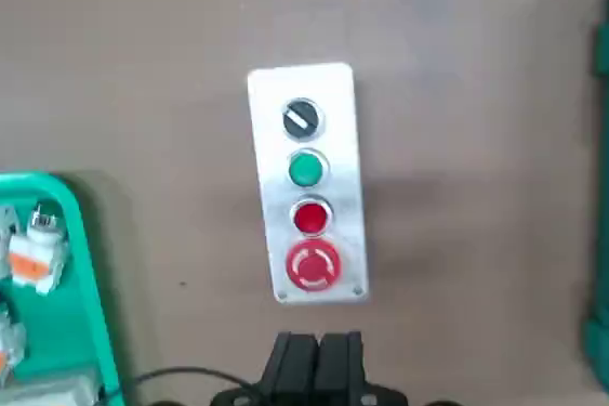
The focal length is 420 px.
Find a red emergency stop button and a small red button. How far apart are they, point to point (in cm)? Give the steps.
Red emergency stop button: pixel (314, 265), depth: about 29.0 cm
Small red button: pixel (312, 219), depth: about 29.0 cm
Gap in the image plane: about 3.2 cm
Depth gap = 29.0 - 29.0 = 0.0 cm
Straight-line distance = sqrt(gap in the image plane^2 + depth gap^2) = sqrt(3.2^2 + 0.0^2) = 3.2 cm
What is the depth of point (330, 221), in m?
0.291
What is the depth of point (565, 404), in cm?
40.8
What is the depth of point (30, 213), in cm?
37.4
